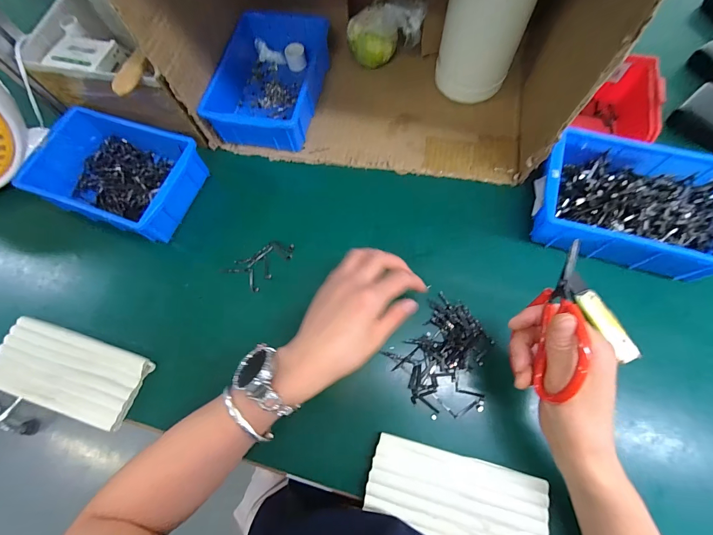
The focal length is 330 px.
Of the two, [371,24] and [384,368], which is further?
[371,24]

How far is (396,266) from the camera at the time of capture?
342 mm

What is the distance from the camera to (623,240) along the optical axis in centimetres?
35.8

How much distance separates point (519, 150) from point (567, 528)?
1.405 ft

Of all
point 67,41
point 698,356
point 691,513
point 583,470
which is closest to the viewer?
point 583,470

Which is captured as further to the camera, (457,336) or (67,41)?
(67,41)

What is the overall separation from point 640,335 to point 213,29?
65.7cm

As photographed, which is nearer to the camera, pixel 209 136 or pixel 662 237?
pixel 662 237

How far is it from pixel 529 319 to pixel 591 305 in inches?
6.09

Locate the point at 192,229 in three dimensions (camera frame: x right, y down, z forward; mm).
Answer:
(-228, -52, 462)

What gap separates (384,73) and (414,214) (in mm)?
246

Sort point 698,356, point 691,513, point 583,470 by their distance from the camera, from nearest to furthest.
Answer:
point 583,470
point 691,513
point 698,356

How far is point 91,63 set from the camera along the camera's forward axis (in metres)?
0.42

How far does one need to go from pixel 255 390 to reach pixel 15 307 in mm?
378

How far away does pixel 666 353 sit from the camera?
0.36 meters

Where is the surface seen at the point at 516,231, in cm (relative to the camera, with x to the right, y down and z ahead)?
(20.7, -4.7, 43.1)

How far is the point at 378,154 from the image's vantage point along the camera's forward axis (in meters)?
0.47

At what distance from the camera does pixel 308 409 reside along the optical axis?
353 millimetres

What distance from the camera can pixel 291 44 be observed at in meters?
0.51

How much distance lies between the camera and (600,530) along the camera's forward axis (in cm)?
26.5

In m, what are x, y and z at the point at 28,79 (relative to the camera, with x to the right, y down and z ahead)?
(-0.418, -0.239, 0.423)

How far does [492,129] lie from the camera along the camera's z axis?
1.577 ft

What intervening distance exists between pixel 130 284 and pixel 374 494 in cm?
39.3
